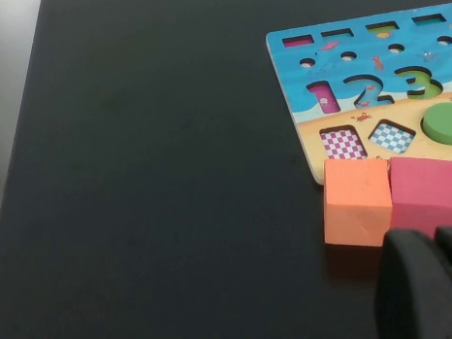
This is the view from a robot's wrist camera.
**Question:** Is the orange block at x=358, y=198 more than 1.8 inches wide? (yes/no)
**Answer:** No.

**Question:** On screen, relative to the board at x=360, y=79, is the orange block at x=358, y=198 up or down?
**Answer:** Down.

